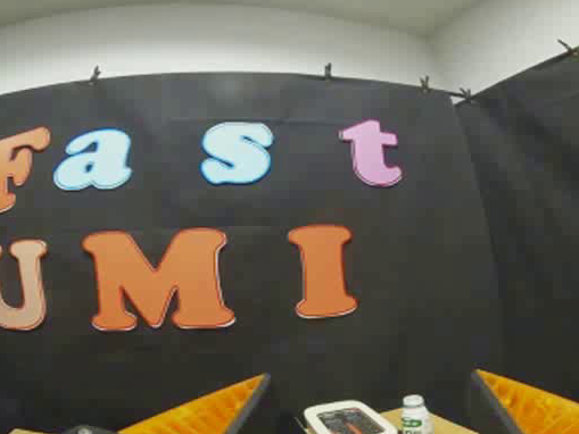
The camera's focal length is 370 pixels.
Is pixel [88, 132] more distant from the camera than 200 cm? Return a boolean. false
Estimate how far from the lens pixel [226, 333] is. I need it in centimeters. 84.0
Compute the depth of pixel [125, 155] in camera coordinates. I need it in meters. 0.924
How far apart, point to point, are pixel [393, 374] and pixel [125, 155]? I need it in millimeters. 985
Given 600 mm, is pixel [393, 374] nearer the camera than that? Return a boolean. false
